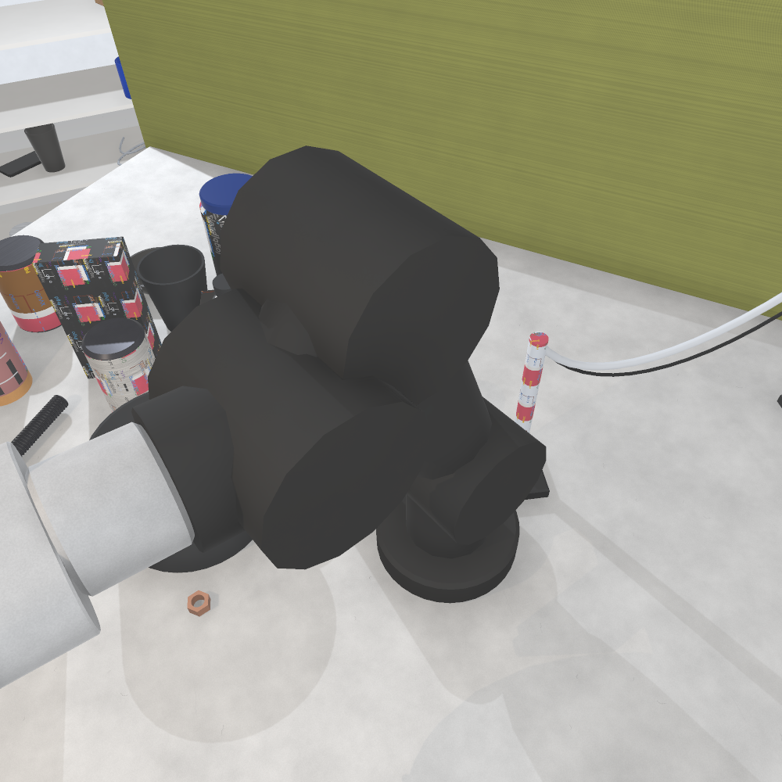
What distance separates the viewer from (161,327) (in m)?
0.926

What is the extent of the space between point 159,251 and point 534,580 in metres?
0.615

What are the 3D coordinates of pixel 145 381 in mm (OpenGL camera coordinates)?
(-271, 11, -757)

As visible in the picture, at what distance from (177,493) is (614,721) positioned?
0.447 meters

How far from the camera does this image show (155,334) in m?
0.856

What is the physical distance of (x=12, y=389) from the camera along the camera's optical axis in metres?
0.827

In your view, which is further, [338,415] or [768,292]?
[768,292]

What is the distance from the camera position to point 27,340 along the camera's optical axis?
0.912 m

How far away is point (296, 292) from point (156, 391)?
0.098 metres

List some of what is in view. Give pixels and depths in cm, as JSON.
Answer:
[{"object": "bolt", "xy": [39, 424], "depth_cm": 78.2}, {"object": "box", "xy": [92, 288], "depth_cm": 76.3}]

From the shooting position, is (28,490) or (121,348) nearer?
(28,490)

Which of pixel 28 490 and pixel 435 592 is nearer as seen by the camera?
pixel 28 490

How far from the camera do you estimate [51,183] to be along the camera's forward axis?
73.24 inches

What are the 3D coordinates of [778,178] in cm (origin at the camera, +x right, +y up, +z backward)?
(45.2, 24.8, -79.9)

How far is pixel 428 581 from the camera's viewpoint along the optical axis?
62.7 cm

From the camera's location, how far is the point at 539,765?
0.553m

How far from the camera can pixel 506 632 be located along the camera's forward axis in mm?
629

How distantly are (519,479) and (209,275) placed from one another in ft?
2.038
